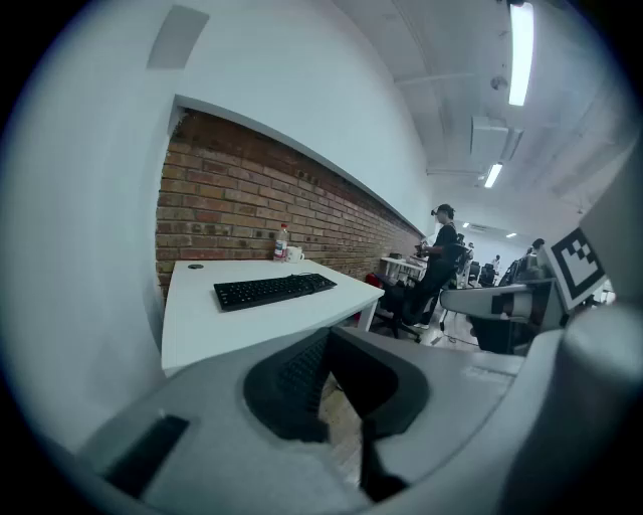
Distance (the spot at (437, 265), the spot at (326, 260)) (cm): 90.5
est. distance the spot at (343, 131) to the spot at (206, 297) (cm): 113.9
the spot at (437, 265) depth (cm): 104.5
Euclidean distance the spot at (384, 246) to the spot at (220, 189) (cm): 202.0
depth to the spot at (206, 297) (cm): 35.5
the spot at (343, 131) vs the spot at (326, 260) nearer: spot at (343, 131)
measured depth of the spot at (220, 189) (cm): 59.4
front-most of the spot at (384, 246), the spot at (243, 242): spot at (243, 242)
